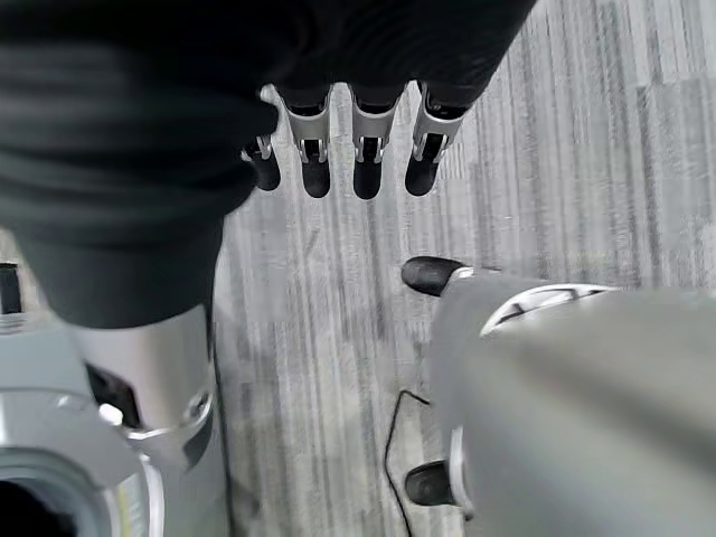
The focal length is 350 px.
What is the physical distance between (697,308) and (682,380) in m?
0.073

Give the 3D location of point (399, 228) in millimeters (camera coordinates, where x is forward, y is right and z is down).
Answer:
(600, 102, -98)

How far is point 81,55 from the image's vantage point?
36 millimetres

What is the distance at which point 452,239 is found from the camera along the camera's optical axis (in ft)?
1.917

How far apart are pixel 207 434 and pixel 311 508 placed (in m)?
0.711

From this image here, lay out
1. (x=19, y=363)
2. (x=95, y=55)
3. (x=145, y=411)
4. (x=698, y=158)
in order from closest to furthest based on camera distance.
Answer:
(x=95, y=55) < (x=145, y=411) < (x=19, y=363) < (x=698, y=158)

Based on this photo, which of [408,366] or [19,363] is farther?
[408,366]

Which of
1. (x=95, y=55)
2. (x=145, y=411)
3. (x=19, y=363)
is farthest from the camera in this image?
(x=19, y=363)

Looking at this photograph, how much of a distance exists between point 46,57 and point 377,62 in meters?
0.054

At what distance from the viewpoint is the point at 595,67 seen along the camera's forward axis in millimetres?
533

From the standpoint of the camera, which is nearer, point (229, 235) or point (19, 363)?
point (19, 363)

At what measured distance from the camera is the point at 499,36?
0.219 ft

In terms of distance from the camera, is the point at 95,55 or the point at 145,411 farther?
the point at 145,411

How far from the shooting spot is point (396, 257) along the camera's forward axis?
603mm

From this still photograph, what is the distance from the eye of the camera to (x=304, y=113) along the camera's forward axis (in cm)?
13.4

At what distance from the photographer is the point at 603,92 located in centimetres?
53.3

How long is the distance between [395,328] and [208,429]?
54.7 cm

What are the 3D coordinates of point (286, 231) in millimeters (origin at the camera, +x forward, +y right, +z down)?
(646, -99, -101)

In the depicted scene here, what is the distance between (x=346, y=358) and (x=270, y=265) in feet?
0.734

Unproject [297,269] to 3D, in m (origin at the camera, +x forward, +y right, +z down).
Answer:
(0.647, -0.080, -0.031)

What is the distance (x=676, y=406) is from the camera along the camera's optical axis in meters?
0.117

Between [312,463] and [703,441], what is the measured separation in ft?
2.145

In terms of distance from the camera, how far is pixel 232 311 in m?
0.688
